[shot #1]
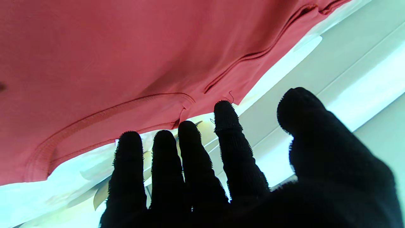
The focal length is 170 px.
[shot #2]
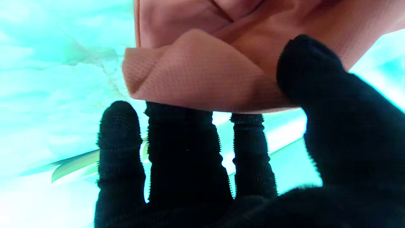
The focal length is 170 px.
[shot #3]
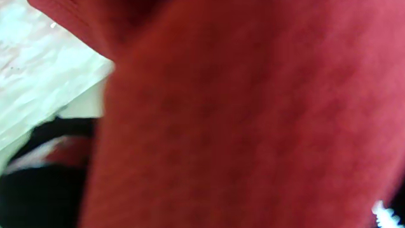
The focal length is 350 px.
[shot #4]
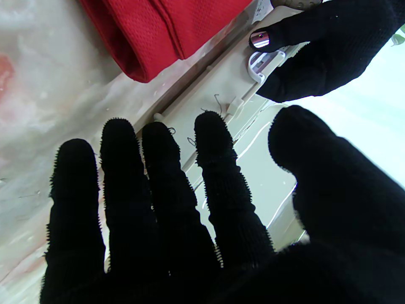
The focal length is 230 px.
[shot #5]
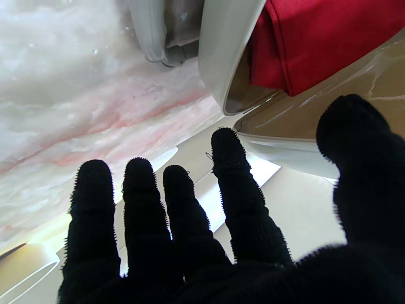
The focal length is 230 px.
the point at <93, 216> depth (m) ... 0.094
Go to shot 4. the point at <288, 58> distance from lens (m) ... 0.225
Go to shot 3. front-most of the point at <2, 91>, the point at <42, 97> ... point at <2, 91>
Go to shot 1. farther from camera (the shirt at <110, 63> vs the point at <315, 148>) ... shirt at <110, 63>
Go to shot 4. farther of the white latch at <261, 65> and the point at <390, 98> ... point at <390, 98>
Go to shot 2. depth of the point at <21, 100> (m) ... 0.166
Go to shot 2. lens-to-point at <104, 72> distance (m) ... 0.167
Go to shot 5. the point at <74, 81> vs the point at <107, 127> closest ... point at <74, 81>
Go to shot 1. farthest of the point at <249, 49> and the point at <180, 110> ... point at <180, 110>
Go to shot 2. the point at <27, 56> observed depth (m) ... 0.123
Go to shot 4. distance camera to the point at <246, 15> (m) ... 0.264
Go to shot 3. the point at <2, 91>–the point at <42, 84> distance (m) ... 0.044
